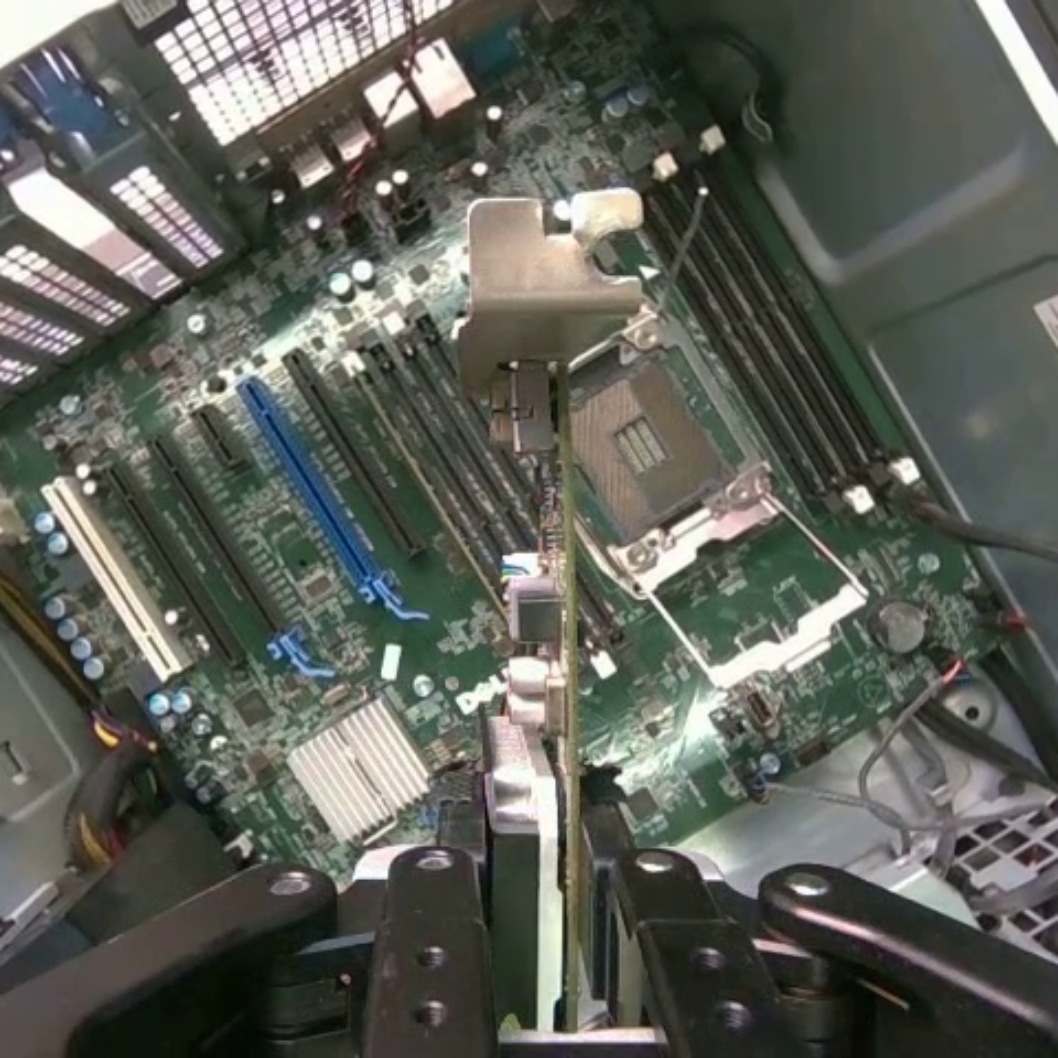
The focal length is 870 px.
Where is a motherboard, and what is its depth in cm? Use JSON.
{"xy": [281, 519], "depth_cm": 33.6}
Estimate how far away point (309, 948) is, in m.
0.098
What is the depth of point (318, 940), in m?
0.100
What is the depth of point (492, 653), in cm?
33.9
